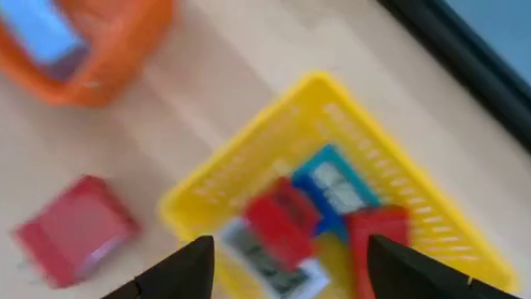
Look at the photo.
Prompt: does the orange bin at column 124, row 26 sit more than 2 inches away from the gripper's straight-ahead line?
Response: Yes.

Prompt: where is the red plastic block at column 83, row 225 relative to the orange bin at column 124, row 26 in camera left/right, up/down, forward/back terms? [inches] Count left and down and forward as positive.
Response: [1.3, 4.3, 0.8]

